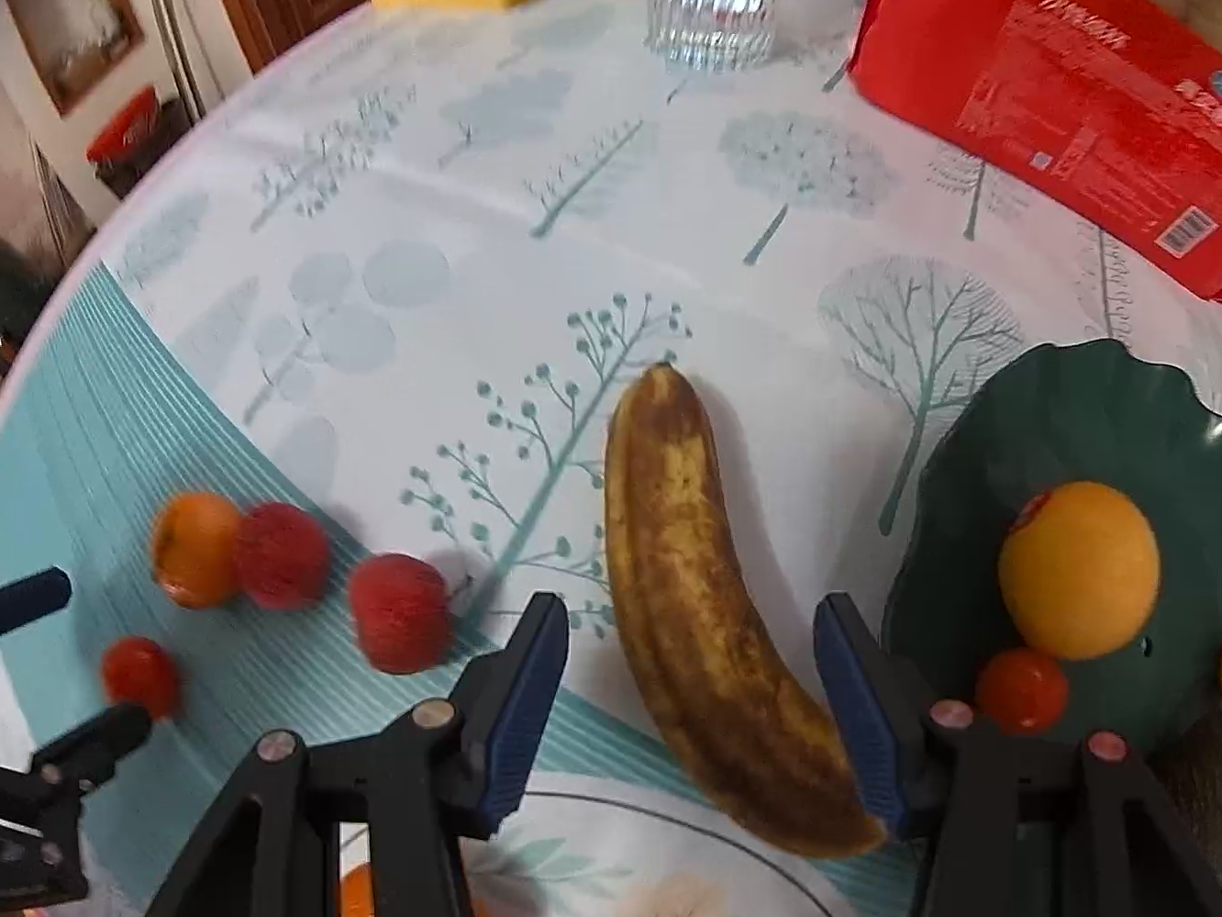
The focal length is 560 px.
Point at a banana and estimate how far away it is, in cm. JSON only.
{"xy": [721, 694], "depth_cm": 11.8}
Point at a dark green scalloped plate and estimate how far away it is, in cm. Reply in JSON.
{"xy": [1083, 412], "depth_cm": 17.4}
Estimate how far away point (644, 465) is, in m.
0.142
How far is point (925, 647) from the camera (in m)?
0.137
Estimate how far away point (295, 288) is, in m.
0.194
